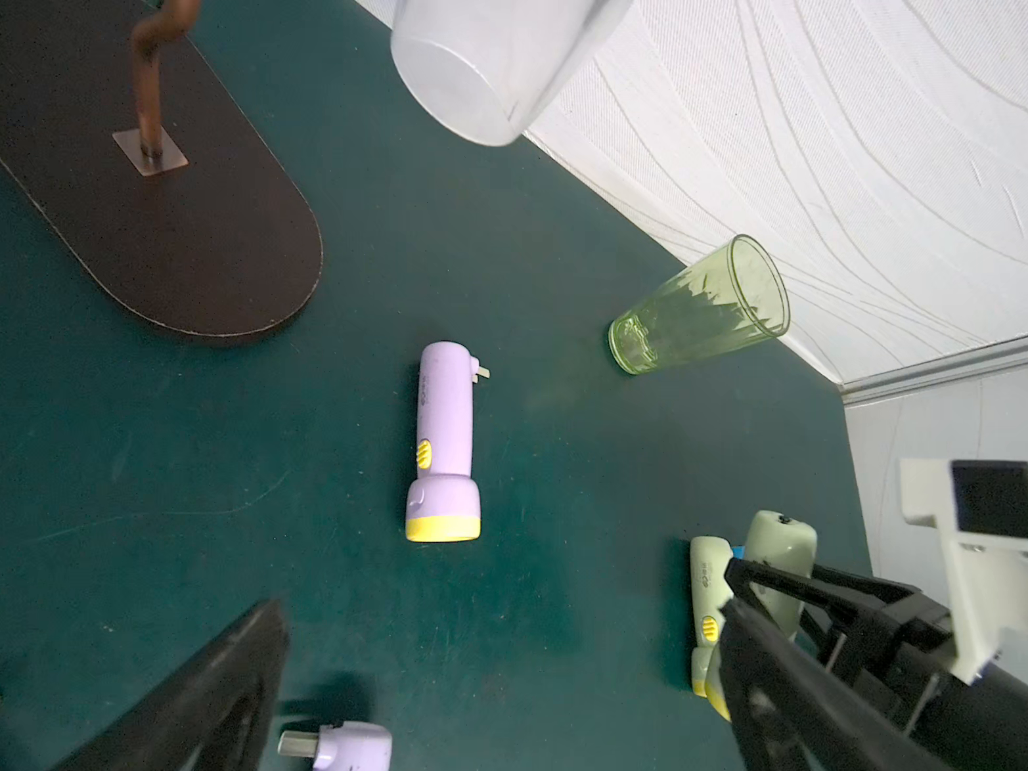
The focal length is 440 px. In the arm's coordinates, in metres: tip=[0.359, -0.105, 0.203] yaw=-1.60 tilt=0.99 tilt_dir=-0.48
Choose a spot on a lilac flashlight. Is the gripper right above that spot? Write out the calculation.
Lilac flashlight: pixel (443, 499)
Going straight down, the gripper lands at: (314, 594)
Offset right in the image ≈ 0.056 m
Offset up in the image ≈ 0.048 m
Image right, in the arm's axes = (cos(yaw), sin(yaw)) = (cos(-1.60), sin(-1.60)) = (-0.029, -1.000)
Image up, in the arm's axes = (-sin(yaw), cos(yaw)) = (1.000, -0.029)
Move = offset right × image right + offset up × image up = 0.056 × (-0.029, -1.000) + 0.048 × (1.000, -0.029) = (0.046, -0.057) m
Target = tip + move = (0.359, -0.105) + (0.046, -0.057) = (0.405, -0.162) m
Length of the move = √(0.046² + (-0.057)²) = 0.073 m
Lined up (within 0.02 m)? 0.073 ≥ 0.02, so no
